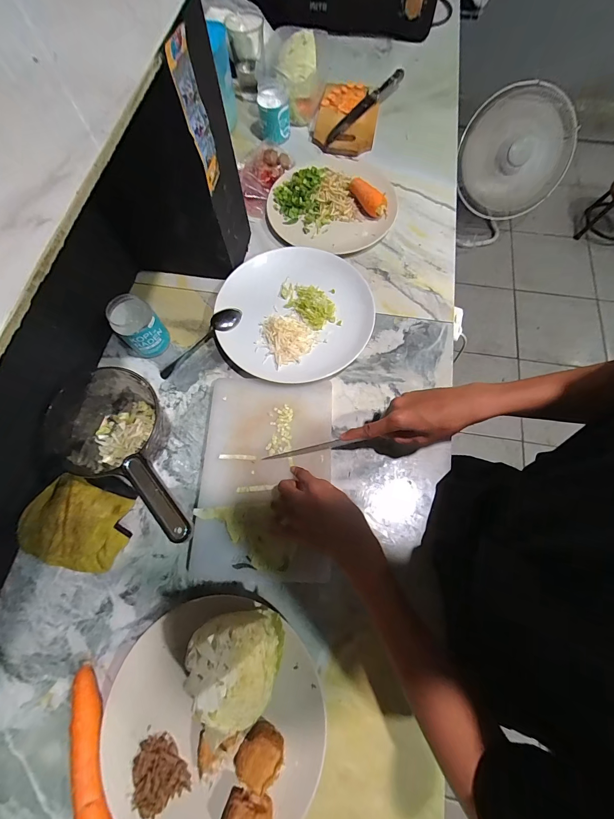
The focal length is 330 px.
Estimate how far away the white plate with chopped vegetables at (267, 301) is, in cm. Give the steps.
Edges: (214, 311), (375, 311)
Real size across the view ≈ 27.6 cm
Size in pixels = 375 - 214 = 161 px
Distance from the camera = focal length × real size / size in pixels = 330 × 27.6 / 161 = 56.6 cm
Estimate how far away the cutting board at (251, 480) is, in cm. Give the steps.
Edges: (228, 377), (228, 581)
Real size across the view ≈ 30.3 cm
Size in pixels = 581 - 377 = 204 px
Distance from the camera = focal length × real size / size in pixels = 330 × 30.3 / 204 = 49.0 cm
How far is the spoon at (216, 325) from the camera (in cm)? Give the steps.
Edges: (160, 373), (240, 311)
Real size across the view ≈ 17.2 cm
Size in pixels = √((240 - 160)² + (373 - 311)²) = 101 px
Distance from the camera = focal length × real size / size in pixels = 330 × 17.2 / 101 = 56.2 cm
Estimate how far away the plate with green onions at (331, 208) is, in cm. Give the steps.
Edges: (266, 208), (397, 208)
Real size across the view ≈ 25.9 cm
Size in pixels = 397 - 266 = 131 px
Distance from the camera = focal length × real size / size in pixels = 330 × 25.9 / 131 = 65.2 cm
